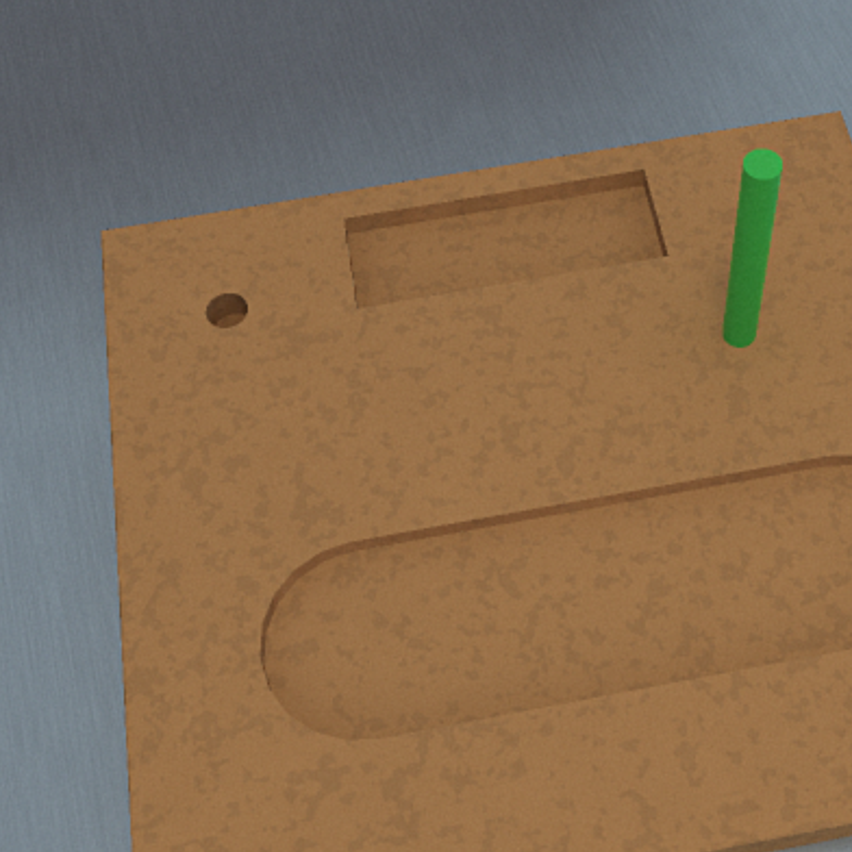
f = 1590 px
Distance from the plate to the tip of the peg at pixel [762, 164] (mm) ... 62
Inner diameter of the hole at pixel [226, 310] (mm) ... 10
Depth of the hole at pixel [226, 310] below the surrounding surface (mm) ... 9
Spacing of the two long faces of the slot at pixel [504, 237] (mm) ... 27
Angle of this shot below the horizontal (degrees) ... 60
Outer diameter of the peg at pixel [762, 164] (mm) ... 8
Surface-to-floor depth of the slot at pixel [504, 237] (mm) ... 6
